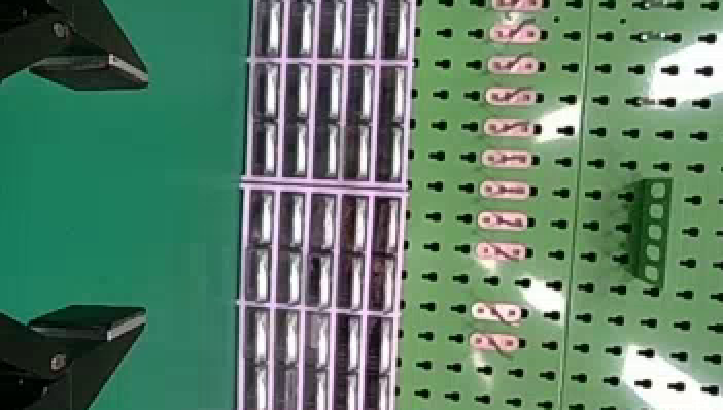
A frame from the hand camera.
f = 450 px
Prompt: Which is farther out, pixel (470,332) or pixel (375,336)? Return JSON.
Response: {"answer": "pixel (470,332)"}

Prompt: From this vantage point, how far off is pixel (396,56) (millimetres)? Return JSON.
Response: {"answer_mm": 578}

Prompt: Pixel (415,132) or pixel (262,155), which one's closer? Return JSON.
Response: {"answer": "pixel (262,155)"}

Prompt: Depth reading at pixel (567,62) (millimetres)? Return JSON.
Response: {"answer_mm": 712}

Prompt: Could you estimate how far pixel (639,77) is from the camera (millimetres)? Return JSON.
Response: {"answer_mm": 706}

